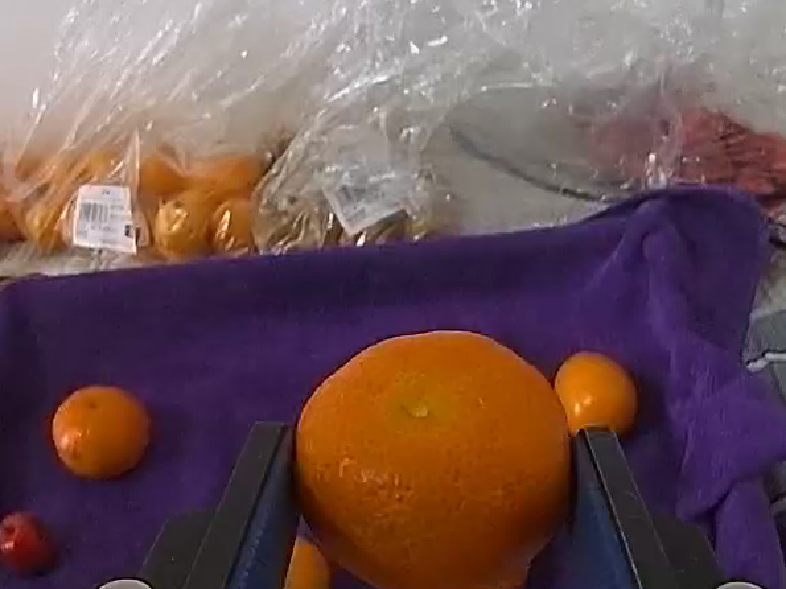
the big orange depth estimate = 101 mm.
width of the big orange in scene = 39 mm.
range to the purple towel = 379 mm.
